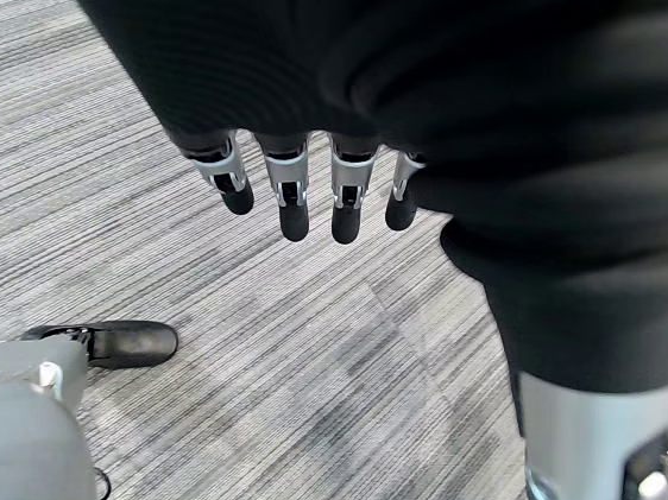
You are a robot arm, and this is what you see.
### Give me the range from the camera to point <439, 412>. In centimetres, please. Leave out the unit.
61.5

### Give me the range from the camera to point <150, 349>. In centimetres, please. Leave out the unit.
47.3

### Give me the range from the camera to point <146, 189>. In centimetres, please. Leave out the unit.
52.9

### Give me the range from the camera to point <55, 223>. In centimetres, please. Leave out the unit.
48.5

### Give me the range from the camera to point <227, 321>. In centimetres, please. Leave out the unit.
52.9

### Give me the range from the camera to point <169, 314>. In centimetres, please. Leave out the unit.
50.6

